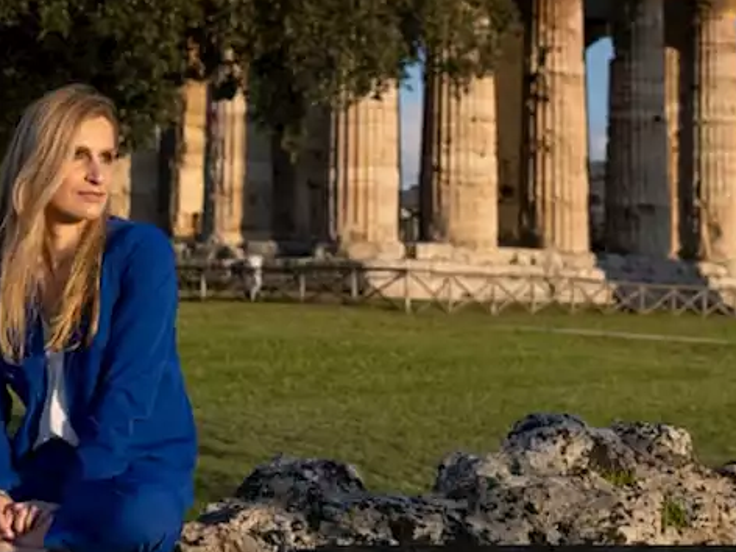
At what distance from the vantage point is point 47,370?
16.0ft

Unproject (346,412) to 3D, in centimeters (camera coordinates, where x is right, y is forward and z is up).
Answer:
(-21, 1774, -132)

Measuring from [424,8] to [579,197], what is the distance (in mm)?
21853

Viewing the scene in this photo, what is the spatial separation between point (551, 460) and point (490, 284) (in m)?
33.5

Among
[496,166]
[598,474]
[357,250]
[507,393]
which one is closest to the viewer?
[598,474]

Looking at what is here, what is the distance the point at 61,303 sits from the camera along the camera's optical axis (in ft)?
15.9

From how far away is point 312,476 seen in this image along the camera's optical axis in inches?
216

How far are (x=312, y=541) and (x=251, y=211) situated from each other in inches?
1770

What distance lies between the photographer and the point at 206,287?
41048mm

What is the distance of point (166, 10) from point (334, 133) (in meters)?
20.2

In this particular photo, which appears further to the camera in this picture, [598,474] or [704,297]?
[704,297]

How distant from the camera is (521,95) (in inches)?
2094

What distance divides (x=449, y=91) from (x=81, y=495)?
38.3m

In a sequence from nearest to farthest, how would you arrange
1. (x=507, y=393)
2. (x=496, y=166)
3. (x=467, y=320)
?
1. (x=507, y=393)
2. (x=467, y=320)
3. (x=496, y=166)

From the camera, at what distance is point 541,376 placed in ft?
73.5

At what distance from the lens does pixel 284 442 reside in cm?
1520

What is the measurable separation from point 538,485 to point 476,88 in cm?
3769

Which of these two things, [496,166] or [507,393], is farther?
[496,166]

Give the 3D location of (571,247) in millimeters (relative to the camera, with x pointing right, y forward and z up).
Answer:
(5046, 45885, 724)

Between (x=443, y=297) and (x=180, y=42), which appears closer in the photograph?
(x=180, y=42)

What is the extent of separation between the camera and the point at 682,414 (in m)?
18.6

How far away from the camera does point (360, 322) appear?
3063 cm

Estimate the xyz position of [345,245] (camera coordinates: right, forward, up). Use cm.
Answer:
(-51, 4055, 68)
